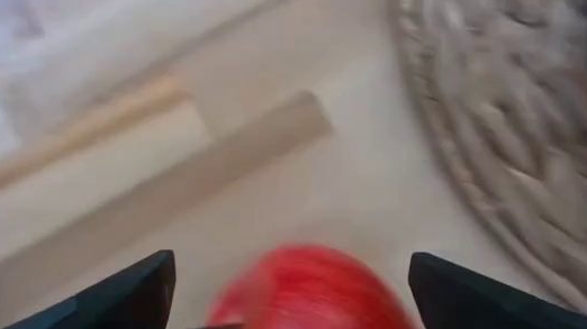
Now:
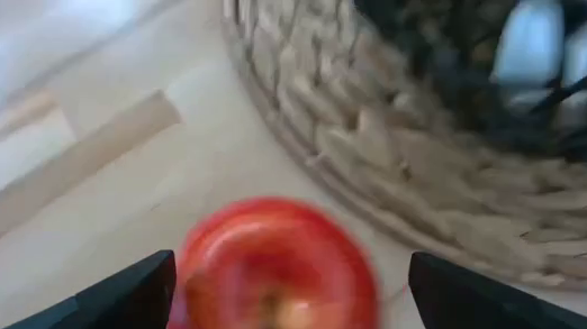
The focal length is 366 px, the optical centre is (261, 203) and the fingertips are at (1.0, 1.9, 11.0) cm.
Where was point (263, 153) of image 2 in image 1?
[427, 188]
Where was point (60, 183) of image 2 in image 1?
[190, 191]
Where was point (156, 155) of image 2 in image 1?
[302, 172]
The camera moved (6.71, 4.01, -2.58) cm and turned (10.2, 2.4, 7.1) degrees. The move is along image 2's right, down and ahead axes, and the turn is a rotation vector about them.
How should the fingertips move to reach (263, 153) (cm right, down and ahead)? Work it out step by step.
Match in image 1: (427, 188)
Lens distortion: small
Corrected for the turn = (427, 188) rotated by (-10.2, -2.4, -7.1) degrees = (410, 234)
Parallax in x = 410 − 263 = 147 px
Pixels from centre = 410 − 261 = 149 px
Depth = (focal length × move right − pixels from centre × move ahead) / parallax = (366 × 6.71 − 149 × (-2.58)) / 147 = (2455.86 − (-384.42)) / 147 = 2840.28 / 147 = 19.3 cm
Right of the camera = (x − centre x) × depth / focal length = (263 − 261) × 19.3 / 366 = 0.1 cm
Down from the camera = (y − centre y) × depth / focal length = (153 − 203) × 19.3 / 366 = -2.6 cm
Offset = (right, down, depth) − fingertips = (0.1, -2.6, 19.3) − (1.0, 1.9, 11.0) = (-0.9, -4.5, 8.3) cm
Is that point where the fingertips would close? no
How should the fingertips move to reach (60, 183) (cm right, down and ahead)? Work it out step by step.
Match in image 1: (190, 191)
Lens distortion: small
Corrected for the turn = (190, 191) rotated by (-10.2, -2.4, -7.1) degrees = (176, 267)
Parallax in x = 176 − 60 = 116 px
Pixels from centre = 176 − 261 = -85 px
Depth = (focal length × move right − pixels from centre × move ahead) / parallax = (366 × 6.71 − (-85) × (-2.58)) / 116 = (2455.86 − 219.3) / 116 = 2236.56 / 116 = 19.3 cm
Right of the camera ≈ -10.8 cm
Down from the camera ≈ -1.1 cm
Offset = (right, down, depth) − fingertips = (-10.8, -1.1, 19.3) − (1.0, 1.9, 11.0) = (-11.8, -3.0, 8.3) cm
Is that point where the fingertips would close? no
